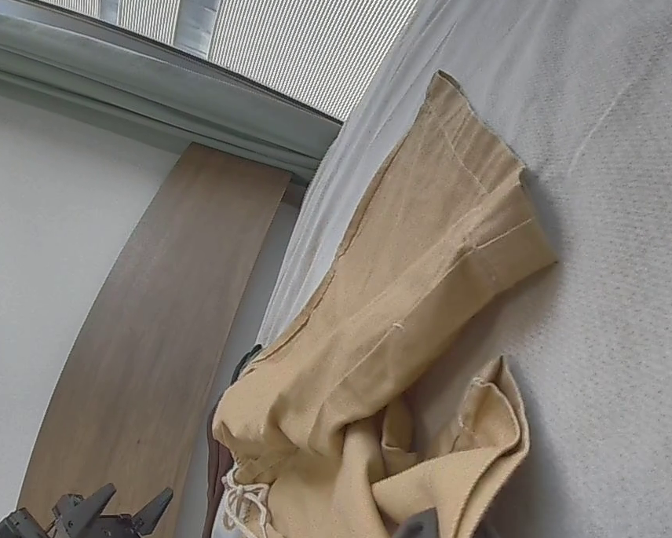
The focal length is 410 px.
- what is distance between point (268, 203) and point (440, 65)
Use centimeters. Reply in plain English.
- The vector from point (268, 203) to point (440, 65) has a length of 115.0 centimetres.
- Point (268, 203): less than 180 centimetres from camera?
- yes
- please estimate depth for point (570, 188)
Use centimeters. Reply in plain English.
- The distance between the lens and point (570, 188) is 10.5 centimetres.
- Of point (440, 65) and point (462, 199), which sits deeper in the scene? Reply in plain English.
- Seen from the camera, of point (440, 65) and point (462, 199) the further one is point (440, 65).
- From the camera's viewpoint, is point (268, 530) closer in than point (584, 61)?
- no
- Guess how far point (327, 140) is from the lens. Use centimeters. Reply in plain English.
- Point (327, 140) lies at roughly 137.8 centimetres from the camera.
